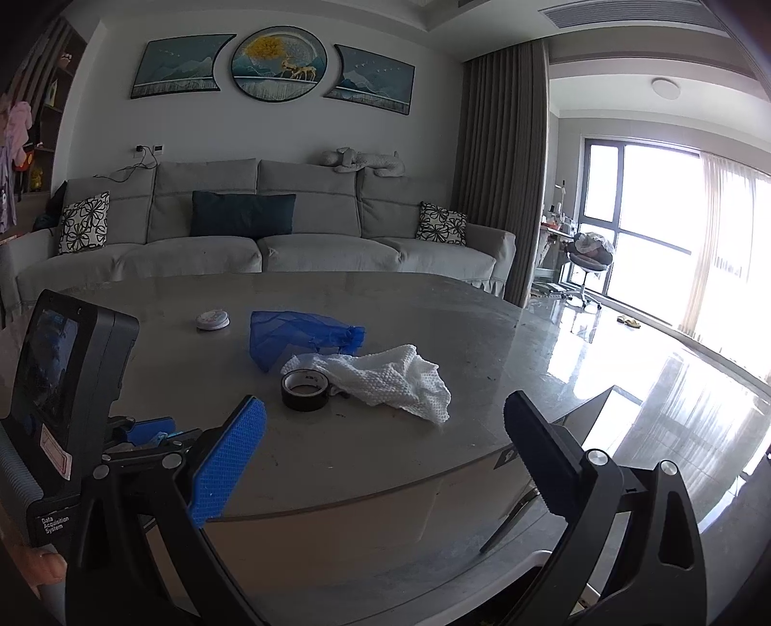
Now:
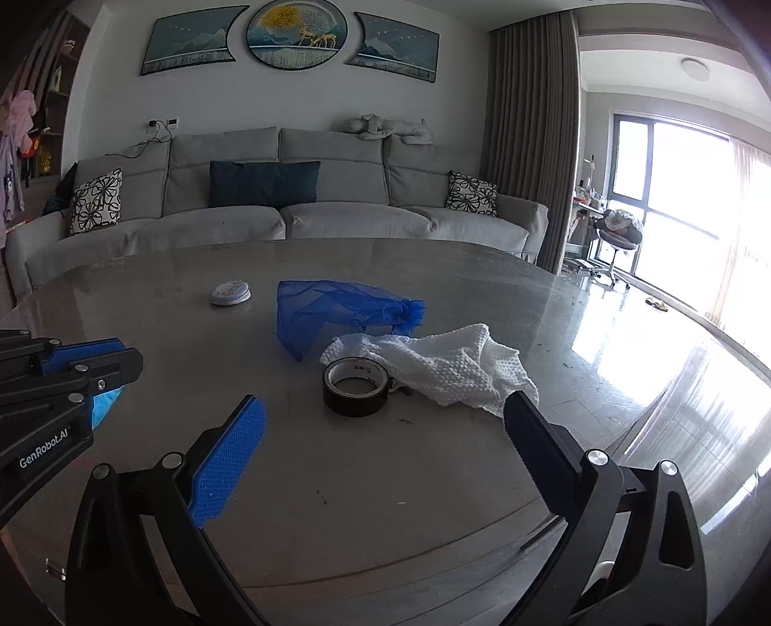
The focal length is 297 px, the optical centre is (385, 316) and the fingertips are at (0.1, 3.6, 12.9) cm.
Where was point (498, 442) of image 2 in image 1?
[412, 433]
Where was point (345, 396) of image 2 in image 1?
[294, 395]
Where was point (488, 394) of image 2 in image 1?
[407, 397]
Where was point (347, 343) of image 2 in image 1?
[302, 360]
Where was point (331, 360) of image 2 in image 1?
[288, 371]
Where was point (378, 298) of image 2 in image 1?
[329, 325]
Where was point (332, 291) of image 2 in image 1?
[293, 319]
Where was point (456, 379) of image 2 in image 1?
[381, 386]
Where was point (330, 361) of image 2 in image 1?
[287, 372]
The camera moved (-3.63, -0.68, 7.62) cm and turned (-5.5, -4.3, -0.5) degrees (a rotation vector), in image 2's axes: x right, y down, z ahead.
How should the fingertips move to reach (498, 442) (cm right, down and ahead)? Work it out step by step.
Same point in image 1: (412, 433)
Lens distortion: too large to triangulate
Depth ~ 18.3 cm
Right of the camera ~ 7.9 cm
Down from the camera ~ 8.8 cm
From the fingertips = (right, down, depth) - fingertips = (7.9, 8.8, 18.3) - (0.1, 3.6, 12.9) = (7.8, 5.2, 5.4) cm
Between the fingers? no
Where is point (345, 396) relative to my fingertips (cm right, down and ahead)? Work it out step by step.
Same point in image 1: (294, 395)
Lens distortion: too large to triangulate
Depth ~ 19.2 cm
Right of the camera ~ -2.7 cm
Down from the camera ~ 5.3 cm
From the fingertips = (right, down, depth) - fingertips = (-2.7, 5.3, 19.2) - (0.1, 3.6, 12.9) = (-2.8, 1.7, 6.3) cm
Between the fingers? no
